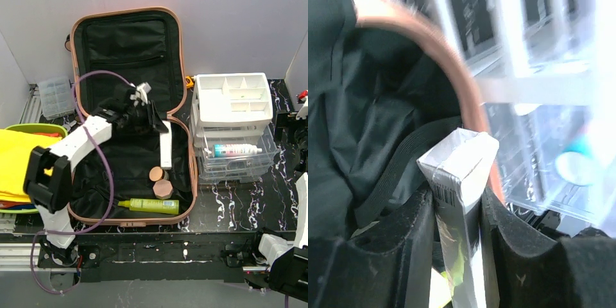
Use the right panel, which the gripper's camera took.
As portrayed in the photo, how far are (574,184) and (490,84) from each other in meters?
0.14

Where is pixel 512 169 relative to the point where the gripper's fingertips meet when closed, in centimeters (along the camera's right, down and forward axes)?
(5.9, -0.2, 16.1)

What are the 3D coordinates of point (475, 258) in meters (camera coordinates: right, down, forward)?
(0.007, 0.056, 0.149)

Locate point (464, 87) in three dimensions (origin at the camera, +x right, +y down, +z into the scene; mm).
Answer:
(2, -53, 224)

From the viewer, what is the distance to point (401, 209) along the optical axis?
103 mm

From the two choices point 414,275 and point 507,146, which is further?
point 507,146

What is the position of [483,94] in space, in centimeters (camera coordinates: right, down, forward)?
(1.9, -5.2, 24.6)

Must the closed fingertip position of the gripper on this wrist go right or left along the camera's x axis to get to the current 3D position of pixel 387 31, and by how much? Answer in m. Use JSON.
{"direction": "left", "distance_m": 0.051}

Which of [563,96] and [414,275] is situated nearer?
[414,275]

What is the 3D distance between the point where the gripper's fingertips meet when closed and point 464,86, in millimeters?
104

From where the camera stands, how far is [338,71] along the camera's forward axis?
0.626 ft

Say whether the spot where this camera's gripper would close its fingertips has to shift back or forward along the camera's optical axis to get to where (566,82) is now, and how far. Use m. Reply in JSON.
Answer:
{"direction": "forward", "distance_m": 0.044}

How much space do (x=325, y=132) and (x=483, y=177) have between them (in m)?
0.16

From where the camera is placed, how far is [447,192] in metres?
0.12

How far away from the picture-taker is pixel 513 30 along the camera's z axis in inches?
7.80

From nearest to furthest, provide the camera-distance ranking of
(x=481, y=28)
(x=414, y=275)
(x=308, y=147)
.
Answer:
(x=414, y=275)
(x=308, y=147)
(x=481, y=28)

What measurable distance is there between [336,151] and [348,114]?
34 mm

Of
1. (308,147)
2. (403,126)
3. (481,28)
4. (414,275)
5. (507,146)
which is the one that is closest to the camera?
(414,275)

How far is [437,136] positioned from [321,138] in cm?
10.0

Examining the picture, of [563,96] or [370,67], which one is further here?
[370,67]

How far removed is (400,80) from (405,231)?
183mm

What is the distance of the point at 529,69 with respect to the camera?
212mm

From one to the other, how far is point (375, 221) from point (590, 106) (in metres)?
0.22

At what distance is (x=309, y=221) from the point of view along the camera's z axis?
0.25 meters

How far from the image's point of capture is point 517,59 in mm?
209

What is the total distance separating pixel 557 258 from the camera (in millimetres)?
37

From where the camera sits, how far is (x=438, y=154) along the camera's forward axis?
0.12 metres
